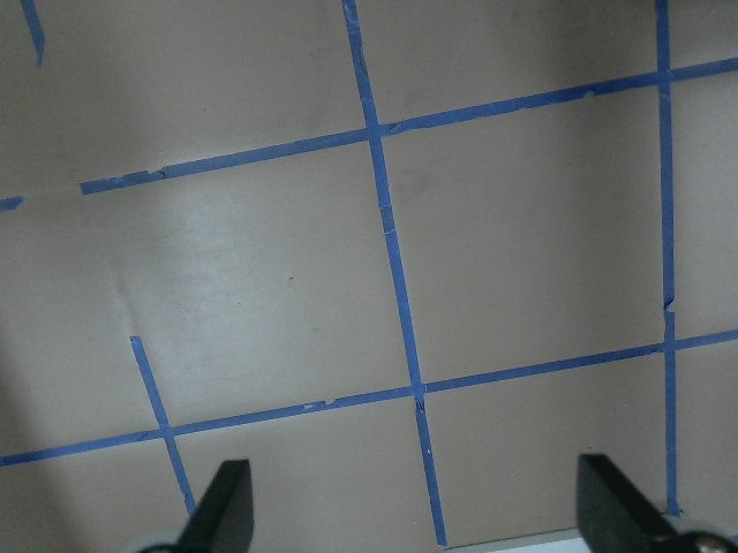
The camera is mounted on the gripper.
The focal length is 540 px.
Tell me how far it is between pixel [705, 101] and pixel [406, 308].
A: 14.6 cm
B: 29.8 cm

B

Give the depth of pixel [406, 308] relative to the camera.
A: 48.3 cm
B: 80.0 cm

A

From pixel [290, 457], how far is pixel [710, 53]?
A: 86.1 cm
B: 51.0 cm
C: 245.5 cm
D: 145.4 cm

B

